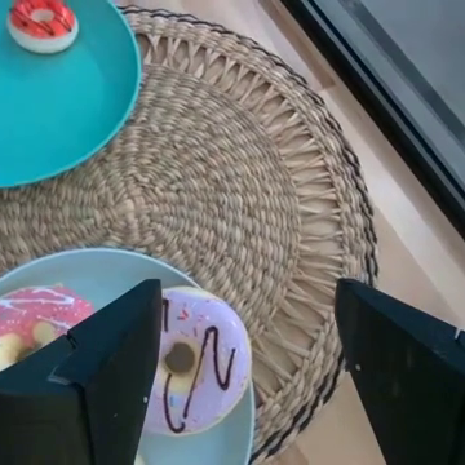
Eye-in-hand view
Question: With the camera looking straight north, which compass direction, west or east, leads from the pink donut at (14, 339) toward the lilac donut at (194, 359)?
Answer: east

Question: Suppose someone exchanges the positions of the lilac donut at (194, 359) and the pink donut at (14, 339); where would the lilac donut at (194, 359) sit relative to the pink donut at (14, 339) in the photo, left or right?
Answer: left

